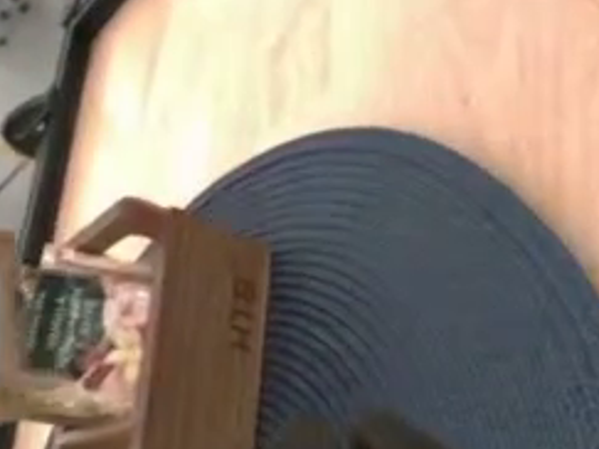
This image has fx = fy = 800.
Query: The point at <420, 16> is how far from the camera?
Result: ~310 millimeters
Query: The point at <501, 38> is how far from the camera?
Result: ~268 millimeters
Query: The point at <299, 292> is how far from the camera?
Result: ~304 millimeters
Query: The point at <161, 114> is how far from the camera?
Result: ~483 millimeters
Query: The point at <20, 432> is how far from the camera?
Result: ~490 millimeters
Query: The point at <107, 442> is how far from the camera?
Result: ~330 millimeters
Query: Depth of the point at <314, 55> from the viewer?
Result: ~363 millimeters
Query: how far is the point at <420, 16> from the point at <161, 114> in real life
Result: ~216 millimeters
